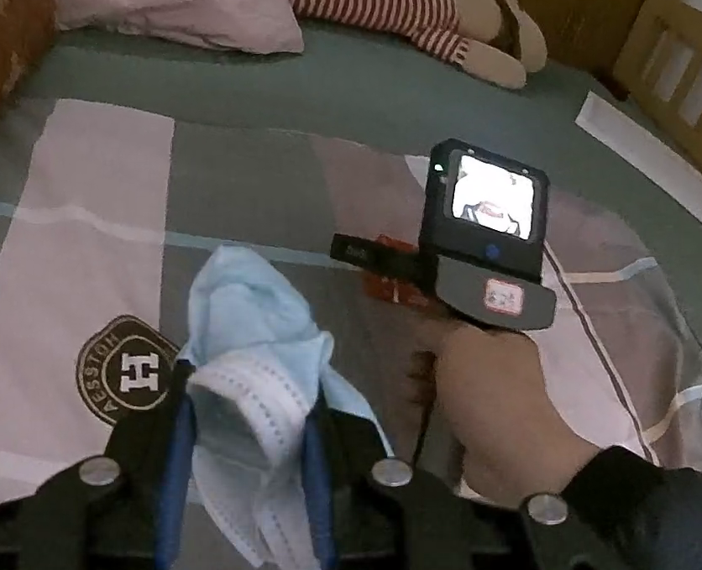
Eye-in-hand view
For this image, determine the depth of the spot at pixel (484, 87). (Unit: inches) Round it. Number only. 37
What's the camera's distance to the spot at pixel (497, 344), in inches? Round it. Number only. 11
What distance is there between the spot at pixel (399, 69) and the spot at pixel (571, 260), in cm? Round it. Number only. 46
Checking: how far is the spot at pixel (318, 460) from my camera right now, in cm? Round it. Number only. 9
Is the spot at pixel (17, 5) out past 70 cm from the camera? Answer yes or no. no
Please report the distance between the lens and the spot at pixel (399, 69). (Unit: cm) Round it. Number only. 84
